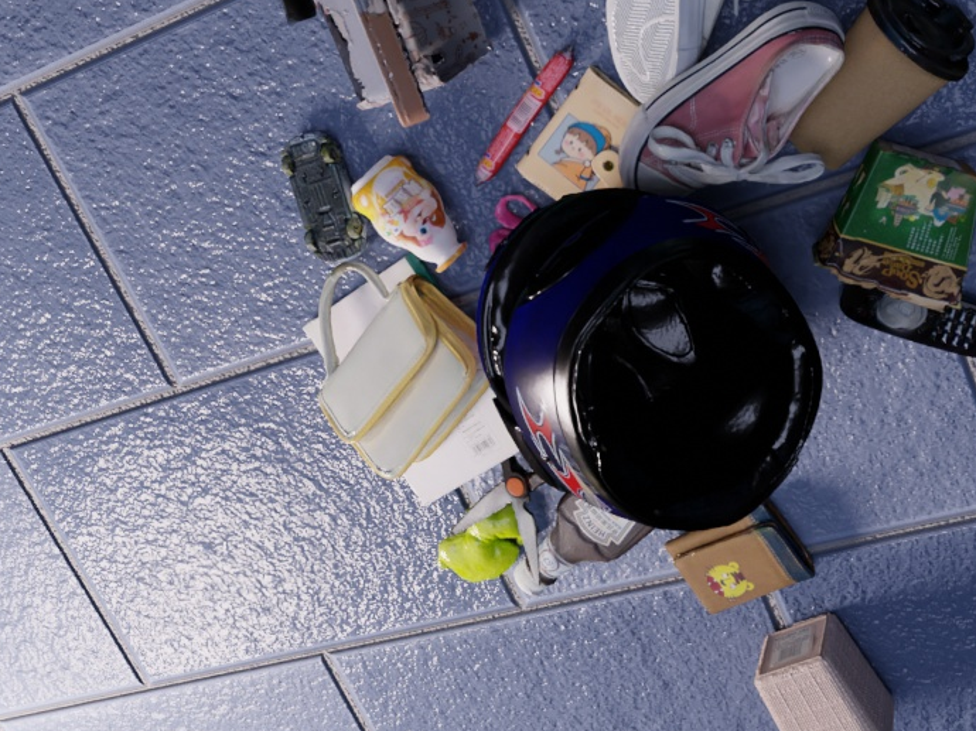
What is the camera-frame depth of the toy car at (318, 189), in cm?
117.3
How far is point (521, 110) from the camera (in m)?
1.091
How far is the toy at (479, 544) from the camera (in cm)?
127.4
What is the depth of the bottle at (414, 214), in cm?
114.0
